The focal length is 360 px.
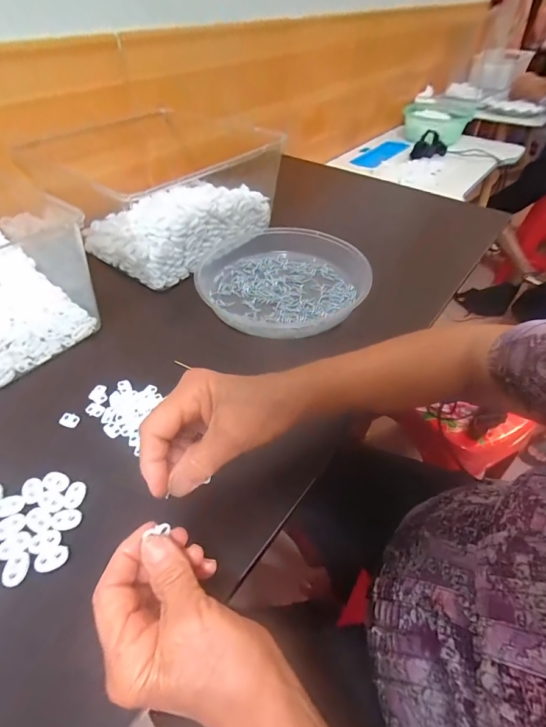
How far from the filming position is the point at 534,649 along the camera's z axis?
208mm

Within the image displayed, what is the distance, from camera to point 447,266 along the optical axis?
1044 mm

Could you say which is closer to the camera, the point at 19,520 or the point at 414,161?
the point at 19,520

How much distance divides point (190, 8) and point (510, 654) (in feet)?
4.480

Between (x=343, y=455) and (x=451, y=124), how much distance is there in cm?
138.6

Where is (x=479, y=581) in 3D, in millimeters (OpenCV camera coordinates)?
(148, 157, 256)

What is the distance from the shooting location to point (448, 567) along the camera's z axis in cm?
30.8

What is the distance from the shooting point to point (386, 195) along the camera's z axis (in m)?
0.836

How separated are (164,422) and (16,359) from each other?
287 mm

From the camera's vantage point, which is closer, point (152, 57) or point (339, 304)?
point (339, 304)

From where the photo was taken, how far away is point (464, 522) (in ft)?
1.108

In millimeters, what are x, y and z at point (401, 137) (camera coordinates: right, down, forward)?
(483, -852, 1346)

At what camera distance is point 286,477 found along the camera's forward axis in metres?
0.525

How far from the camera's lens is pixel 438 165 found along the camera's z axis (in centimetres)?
116.1

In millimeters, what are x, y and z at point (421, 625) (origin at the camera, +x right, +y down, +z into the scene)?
(123, 216, 295)

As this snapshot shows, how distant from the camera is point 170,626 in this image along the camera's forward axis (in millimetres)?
184

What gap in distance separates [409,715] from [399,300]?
3.582 feet

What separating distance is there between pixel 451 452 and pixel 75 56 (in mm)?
954

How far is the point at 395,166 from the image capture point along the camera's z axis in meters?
1.148

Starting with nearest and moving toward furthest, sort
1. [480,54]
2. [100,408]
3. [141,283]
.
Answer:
1. [100,408]
2. [141,283]
3. [480,54]

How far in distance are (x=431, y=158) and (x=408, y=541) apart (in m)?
1.267

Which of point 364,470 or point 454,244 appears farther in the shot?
point 454,244

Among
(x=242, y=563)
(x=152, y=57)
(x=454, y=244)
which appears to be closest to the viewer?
(x=242, y=563)
